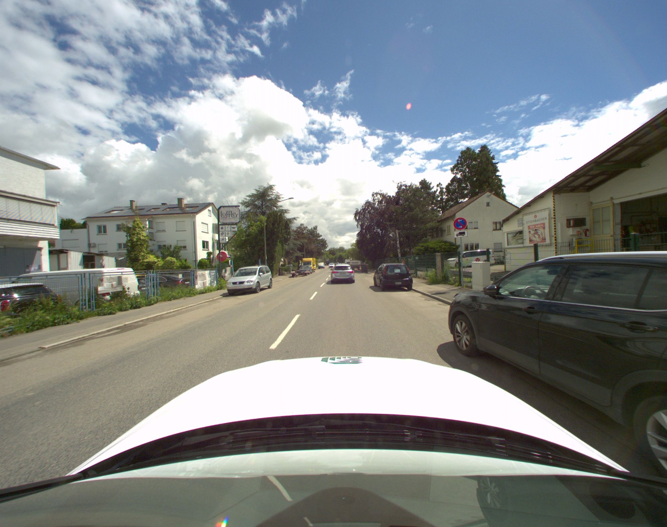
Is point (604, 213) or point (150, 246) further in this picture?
point (150, 246)

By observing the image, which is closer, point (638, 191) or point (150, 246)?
point (638, 191)

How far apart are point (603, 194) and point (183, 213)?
44413mm

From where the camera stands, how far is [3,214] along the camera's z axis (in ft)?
47.2

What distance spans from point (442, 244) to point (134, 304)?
29315mm

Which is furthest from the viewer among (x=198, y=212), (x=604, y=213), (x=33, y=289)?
(x=198, y=212)

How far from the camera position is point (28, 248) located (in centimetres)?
1658

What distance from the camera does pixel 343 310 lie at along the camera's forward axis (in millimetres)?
7775

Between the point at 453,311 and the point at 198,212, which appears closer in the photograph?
the point at 453,311

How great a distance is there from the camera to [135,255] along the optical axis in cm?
3158

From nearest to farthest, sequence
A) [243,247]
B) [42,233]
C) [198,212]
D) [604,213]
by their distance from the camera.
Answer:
[604,213]
[42,233]
[243,247]
[198,212]

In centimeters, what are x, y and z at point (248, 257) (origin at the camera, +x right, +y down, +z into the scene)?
(-1173, -52, 3274)

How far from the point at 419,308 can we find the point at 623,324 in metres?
6.23

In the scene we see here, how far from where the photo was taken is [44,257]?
57.3 feet

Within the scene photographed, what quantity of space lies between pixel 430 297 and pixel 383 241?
29070 mm

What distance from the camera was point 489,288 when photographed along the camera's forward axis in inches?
135

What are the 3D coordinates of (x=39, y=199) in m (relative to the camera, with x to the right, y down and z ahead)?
(-19.28, -3.97, 16.10)

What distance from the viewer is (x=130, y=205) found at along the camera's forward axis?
131 feet

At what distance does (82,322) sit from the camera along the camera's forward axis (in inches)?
309

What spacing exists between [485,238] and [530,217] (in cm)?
1645

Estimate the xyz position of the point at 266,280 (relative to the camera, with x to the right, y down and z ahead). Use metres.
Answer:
(-4.76, 1.20, 16.54)

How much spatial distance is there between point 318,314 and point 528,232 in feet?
57.2

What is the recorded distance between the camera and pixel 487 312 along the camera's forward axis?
3.43 metres
